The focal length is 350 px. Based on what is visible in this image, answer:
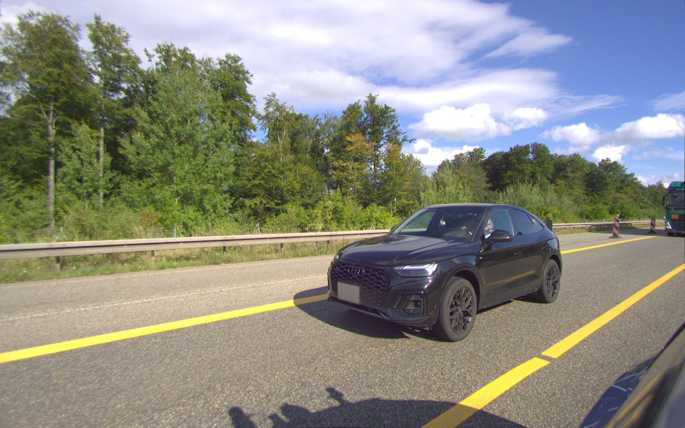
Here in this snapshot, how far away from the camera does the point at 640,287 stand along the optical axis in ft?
23.2

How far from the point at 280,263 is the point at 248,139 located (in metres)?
45.2

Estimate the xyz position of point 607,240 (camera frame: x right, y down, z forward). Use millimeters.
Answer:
(14221, 1573, 18718)

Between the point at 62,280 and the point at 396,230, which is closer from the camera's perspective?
the point at 396,230

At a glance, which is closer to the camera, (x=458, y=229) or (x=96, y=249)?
(x=458, y=229)

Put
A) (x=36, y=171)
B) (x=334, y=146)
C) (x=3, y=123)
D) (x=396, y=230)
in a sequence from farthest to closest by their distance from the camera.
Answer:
1. (x=334, y=146)
2. (x=36, y=171)
3. (x=3, y=123)
4. (x=396, y=230)

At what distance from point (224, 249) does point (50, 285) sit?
4.57 meters

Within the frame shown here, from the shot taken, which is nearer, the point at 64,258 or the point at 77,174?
the point at 64,258

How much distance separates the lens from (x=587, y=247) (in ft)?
49.6

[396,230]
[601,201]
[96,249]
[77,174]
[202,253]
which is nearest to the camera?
[396,230]

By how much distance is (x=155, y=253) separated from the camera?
1044cm

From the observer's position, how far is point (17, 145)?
46254mm

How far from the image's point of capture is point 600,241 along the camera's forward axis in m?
18.2

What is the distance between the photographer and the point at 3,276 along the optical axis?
7.24 meters

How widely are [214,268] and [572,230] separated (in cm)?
2757

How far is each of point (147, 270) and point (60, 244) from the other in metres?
1.91

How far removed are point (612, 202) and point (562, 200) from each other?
15961 mm

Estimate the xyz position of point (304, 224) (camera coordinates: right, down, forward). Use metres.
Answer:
(-2.44, 1.03, 26.24)

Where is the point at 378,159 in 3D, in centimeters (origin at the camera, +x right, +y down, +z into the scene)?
(708, -846, 6171)

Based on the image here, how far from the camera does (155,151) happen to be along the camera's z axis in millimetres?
18929

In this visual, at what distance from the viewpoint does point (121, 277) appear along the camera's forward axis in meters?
7.77

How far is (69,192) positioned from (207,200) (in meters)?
6.91

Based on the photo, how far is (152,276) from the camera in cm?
782
